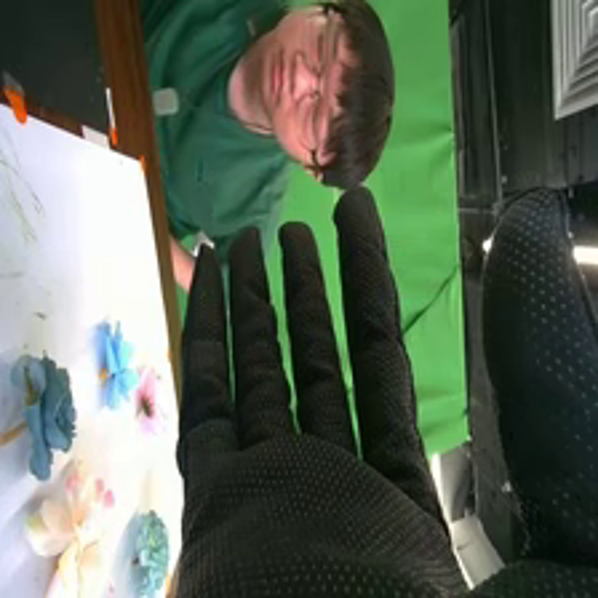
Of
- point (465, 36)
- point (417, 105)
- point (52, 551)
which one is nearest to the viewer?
point (52, 551)

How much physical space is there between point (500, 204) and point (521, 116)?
44.1cm

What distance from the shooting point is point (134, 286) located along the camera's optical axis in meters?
0.352

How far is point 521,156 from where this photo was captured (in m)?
2.302

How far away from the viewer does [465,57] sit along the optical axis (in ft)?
9.021

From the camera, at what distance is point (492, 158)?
2.588 meters

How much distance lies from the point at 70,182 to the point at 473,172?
318.5 cm

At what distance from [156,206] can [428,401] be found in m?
1.476

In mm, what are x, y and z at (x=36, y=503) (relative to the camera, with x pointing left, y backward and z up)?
(178, -200, -78)

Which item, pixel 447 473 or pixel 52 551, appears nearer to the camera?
pixel 52 551

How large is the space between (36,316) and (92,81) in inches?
6.59

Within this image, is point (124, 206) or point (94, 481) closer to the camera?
point (94, 481)

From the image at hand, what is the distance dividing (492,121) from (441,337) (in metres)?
1.664

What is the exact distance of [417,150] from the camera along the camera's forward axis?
4.738 feet

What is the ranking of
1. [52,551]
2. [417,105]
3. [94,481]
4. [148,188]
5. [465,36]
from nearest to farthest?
1. [52,551]
2. [94,481]
3. [148,188]
4. [417,105]
5. [465,36]

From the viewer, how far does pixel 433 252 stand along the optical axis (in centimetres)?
148.6

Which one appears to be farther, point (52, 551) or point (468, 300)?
point (468, 300)

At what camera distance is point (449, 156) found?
4.785ft

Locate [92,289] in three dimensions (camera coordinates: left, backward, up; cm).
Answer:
(19.4, -27.6, 0.4)

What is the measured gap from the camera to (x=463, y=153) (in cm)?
291.5

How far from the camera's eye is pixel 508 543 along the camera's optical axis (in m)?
3.052

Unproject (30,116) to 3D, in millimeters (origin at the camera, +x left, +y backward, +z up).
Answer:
(206, -228, 77)

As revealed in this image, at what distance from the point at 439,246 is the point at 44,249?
1.536m
